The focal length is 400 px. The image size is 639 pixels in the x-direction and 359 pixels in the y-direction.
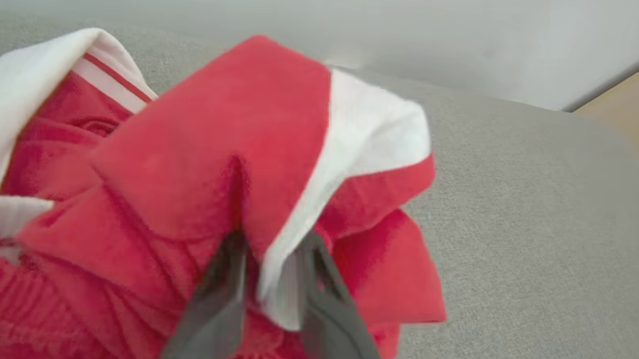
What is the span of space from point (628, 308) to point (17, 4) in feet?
2.15

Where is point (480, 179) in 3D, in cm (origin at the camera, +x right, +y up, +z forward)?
(12.2, 0.0, 31.5)

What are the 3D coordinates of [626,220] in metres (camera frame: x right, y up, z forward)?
(0.286, -0.039, 0.385)

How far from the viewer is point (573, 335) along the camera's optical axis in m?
0.27

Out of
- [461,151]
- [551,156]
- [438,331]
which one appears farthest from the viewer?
[551,156]

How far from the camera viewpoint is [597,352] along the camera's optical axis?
26.7cm

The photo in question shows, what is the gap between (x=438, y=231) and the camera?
0.855ft

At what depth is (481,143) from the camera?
0.35 metres

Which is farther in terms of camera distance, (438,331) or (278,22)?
(278,22)

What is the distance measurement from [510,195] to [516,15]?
1.332ft

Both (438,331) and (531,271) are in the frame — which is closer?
(438,331)

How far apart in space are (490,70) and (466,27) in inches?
4.59

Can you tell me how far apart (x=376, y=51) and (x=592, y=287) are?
436 mm

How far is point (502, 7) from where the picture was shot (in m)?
0.59

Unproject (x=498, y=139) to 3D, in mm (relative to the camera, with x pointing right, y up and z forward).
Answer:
(157, 35, 368)

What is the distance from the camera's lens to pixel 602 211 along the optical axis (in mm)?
373

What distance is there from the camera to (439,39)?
0.62m

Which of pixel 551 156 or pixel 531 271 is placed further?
pixel 551 156

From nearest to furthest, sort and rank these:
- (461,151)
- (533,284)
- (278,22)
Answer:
1. (533,284)
2. (461,151)
3. (278,22)

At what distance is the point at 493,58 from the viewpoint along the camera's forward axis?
67.8 centimetres

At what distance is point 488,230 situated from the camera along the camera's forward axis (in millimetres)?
282

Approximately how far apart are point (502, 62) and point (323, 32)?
31.9 centimetres

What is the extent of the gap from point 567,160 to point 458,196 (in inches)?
7.18
